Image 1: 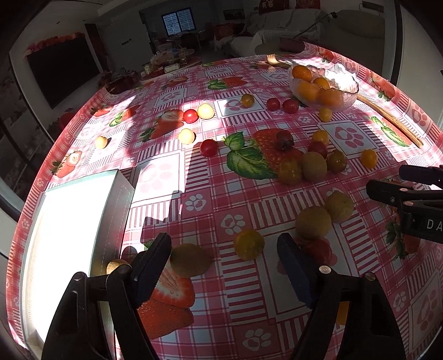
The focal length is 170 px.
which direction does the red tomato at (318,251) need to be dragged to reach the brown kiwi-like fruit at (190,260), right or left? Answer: Left.
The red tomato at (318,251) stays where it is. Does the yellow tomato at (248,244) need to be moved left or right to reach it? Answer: Right.
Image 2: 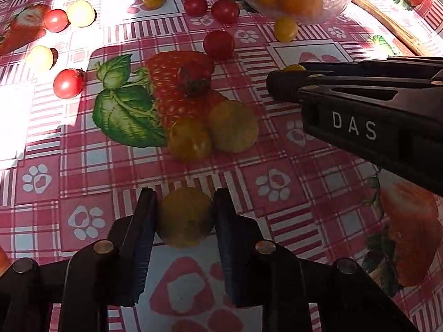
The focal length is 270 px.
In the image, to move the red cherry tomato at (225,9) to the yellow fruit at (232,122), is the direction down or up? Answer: Down.
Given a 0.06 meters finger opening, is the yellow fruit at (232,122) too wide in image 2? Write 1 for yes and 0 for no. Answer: 0
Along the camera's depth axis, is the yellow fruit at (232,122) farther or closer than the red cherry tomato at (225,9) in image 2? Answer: Closer.
